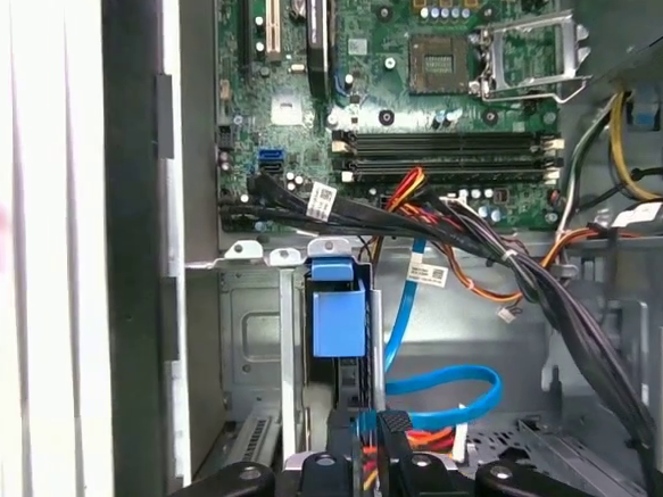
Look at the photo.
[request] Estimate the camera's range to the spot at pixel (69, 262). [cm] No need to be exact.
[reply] Around 34 cm.
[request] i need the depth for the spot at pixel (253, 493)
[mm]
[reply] Around 100 mm.
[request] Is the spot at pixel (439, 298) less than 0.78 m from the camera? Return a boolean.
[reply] True
